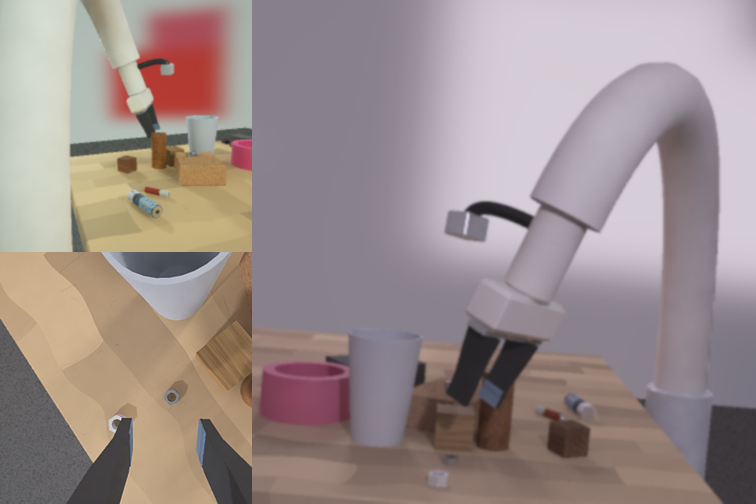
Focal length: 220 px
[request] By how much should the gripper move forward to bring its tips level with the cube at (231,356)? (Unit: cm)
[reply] It's 3.5 centimetres.
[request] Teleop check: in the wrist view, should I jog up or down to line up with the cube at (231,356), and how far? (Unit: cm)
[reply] A correction of 4.4 centimetres up.
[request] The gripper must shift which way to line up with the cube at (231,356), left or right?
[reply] The cube at (231,356)? right.
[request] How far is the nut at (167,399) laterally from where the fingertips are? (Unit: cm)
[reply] Close to 0.6 centimetres to the right.
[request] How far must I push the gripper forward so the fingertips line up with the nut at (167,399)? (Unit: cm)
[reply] 5.9 centimetres along the approach axis.
